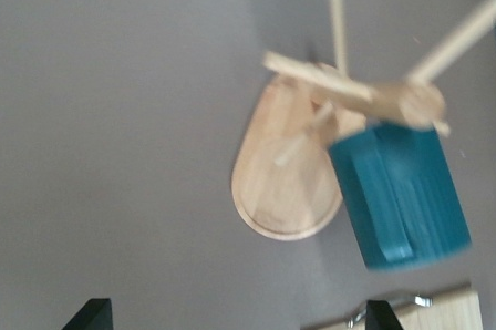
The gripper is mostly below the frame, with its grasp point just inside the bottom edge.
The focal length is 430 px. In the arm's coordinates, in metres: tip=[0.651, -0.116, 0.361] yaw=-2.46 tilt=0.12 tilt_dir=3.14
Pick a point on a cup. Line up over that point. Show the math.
Cup: pixel (401, 197)
Going straight down, the gripper lands at: (229, 165)
Gap right in the image ≈ 0.106 m
Gap up in the image ≈ 0.021 m, after correcting for the viewing angle (in raw pixels, the point is below the landing spot)
Image right, in the arm's axes = (cos(yaw), sin(yaw)) = (cos(-2.46), sin(-2.46)) = (-0.777, -0.630)
Image up, in the arm's axes = (-sin(yaw), cos(yaw)) = (0.630, -0.777)
Move = gap right * image right + gap up * image up = 0.106 * (-0.777, -0.630) + 0.021 * (0.630, -0.777) = (-0.069, -0.083) m
Target = tip + move = (0.651, -0.116) + (-0.069, -0.083) = (0.582, -0.199) m
Distance to move = sqrt((-0.069)^2 + (-0.083)^2) = 0.108 m
Lined up already (within 0.02 m)? 0.108 >= 0.02, so no
